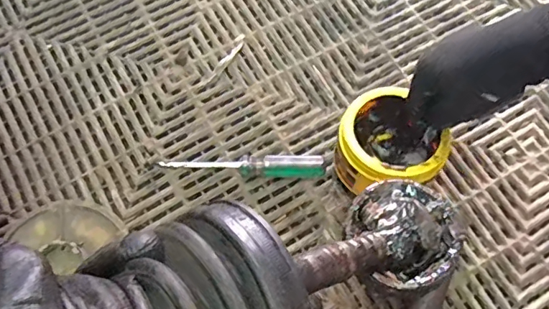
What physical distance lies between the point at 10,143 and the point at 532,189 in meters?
0.556

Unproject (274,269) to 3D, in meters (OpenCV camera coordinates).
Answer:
(0.000, 0.047, 0.200)

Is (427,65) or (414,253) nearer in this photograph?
(414,253)

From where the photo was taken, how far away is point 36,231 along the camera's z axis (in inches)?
19.15

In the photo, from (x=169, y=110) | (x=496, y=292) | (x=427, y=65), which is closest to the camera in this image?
(x=427, y=65)

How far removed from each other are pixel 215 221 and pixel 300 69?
0.373 meters

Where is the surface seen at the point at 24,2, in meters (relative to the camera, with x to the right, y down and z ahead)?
(-0.292, -0.178, 0.571)

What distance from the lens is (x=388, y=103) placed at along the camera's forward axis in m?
0.490

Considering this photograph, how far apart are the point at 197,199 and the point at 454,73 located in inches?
10.84

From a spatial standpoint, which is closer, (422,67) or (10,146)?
(422,67)

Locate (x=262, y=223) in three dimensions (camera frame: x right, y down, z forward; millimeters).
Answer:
(-5, 30, 212)

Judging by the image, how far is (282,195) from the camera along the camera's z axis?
511 millimetres

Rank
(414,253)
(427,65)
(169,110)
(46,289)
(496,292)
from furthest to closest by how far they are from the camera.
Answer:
(169,110)
(496,292)
(427,65)
(414,253)
(46,289)

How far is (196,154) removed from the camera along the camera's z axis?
1.711 feet

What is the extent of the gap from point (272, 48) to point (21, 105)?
283mm

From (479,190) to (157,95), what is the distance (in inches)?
14.20

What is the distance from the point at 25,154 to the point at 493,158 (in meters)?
0.500

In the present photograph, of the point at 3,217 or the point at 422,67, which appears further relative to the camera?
the point at 3,217

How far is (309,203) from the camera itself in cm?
50.9

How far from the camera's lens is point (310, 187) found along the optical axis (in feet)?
1.684

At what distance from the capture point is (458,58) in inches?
14.68

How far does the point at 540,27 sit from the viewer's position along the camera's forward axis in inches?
12.88

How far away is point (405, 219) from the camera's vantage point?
0.339m
